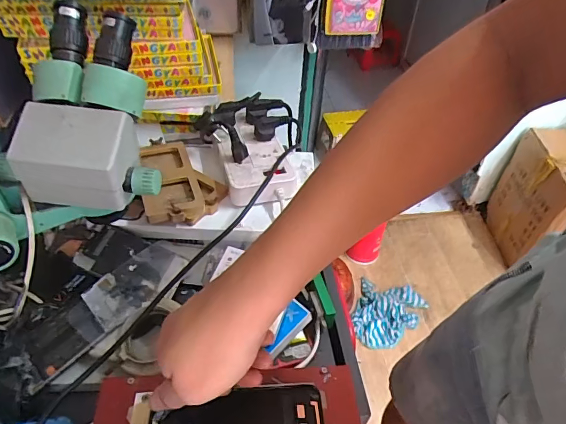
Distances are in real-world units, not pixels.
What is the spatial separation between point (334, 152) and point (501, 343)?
0.32 metres

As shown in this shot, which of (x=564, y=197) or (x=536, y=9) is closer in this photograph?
(x=536, y=9)

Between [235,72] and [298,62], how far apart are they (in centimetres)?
20.6

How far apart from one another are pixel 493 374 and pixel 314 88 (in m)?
1.39

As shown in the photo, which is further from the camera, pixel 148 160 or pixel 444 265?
pixel 444 265

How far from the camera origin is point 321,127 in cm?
220.2

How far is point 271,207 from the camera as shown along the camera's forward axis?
62.6 centimetres

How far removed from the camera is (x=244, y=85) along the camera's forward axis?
4.628ft

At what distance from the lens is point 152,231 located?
23.31 inches

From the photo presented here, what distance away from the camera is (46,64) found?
0.45m

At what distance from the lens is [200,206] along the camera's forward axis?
589mm

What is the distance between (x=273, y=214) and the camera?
61.7 centimetres

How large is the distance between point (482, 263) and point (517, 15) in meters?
1.56

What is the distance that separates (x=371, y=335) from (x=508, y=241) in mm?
724

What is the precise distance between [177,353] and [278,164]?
0.39 m

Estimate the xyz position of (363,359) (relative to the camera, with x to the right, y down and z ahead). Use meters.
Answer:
(0.267, 0.490, 1.374)

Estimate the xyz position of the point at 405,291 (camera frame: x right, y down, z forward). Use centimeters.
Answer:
(45.1, 29.2, 153.2)

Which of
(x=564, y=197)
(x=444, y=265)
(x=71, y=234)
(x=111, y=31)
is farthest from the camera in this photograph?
(x=444, y=265)

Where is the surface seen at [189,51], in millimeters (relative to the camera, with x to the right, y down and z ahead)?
(-158, -272, 700)

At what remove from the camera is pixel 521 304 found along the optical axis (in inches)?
18.05

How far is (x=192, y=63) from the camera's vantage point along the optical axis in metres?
0.71

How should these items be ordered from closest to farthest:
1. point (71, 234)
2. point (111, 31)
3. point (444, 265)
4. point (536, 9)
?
point (536, 9) < point (111, 31) < point (71, 234) < point (444, 265)

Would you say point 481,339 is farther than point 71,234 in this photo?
No
